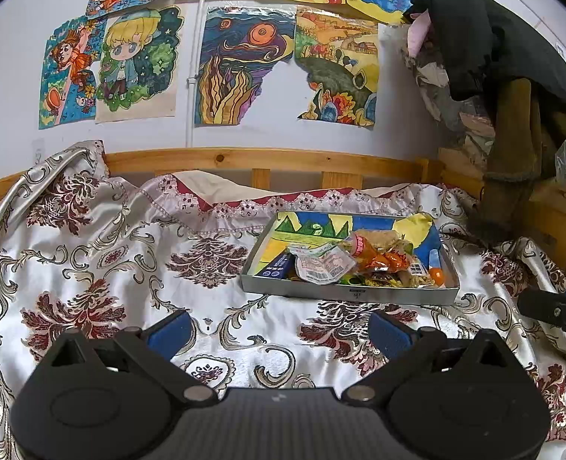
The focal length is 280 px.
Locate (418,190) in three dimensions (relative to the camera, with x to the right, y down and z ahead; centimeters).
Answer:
(34.3, -10.5, 64.3)

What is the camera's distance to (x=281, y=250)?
0.544 metres

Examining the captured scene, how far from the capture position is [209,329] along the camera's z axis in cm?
33.9

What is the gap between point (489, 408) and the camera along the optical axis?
0.133 ft

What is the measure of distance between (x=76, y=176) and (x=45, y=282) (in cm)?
25.5

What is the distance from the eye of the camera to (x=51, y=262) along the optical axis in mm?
324

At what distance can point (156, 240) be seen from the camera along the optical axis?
502mm

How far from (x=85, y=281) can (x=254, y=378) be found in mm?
309

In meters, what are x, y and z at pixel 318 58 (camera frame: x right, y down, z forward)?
(0.102, -0.490, 0.679)

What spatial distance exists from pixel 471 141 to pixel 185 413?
732 mm

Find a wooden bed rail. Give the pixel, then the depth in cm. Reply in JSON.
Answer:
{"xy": [263, 160], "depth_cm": 69.5}

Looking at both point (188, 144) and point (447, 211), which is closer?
point (447, 211)

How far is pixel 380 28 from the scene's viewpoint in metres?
0.660

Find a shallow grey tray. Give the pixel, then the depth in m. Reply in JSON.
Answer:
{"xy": [349, 295], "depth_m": 0.398}

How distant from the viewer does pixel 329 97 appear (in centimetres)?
72.4

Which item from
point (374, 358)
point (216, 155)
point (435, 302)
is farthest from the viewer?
point (216, 155)

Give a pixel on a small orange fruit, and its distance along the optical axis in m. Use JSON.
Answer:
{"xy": [435, 275], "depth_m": 0.396}

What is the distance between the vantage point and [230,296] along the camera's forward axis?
1.359 feet

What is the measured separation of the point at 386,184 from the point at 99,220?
0.737 m

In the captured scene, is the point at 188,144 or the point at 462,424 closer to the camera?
the point at 462,424
